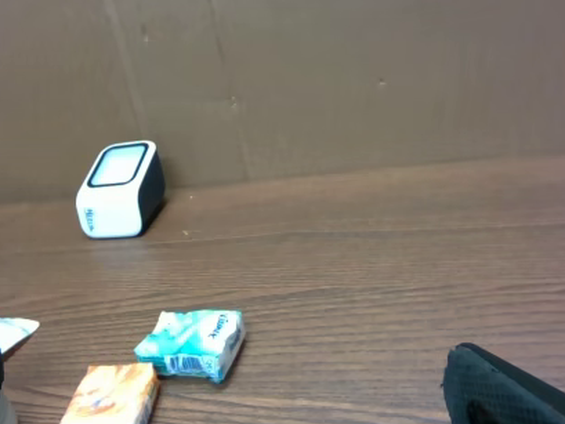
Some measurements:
The distance between the lens and the surface at 47,61 is 609 mm.
The difference in camera distance, the surface at 203,25 minus the surface at 550,328, is 220 mm.
The scene depth at the surface at 362,279 is 413 mm.
Comparing the surface at 339,334 with the surface at 254,167, the object at greater depth is the surface at 254,167.
Taking depth into account, the surface at 254,167 and the surface at 203,25 are 204 mm apart.
The surface at 4,40 sits 602 mm from the camera.
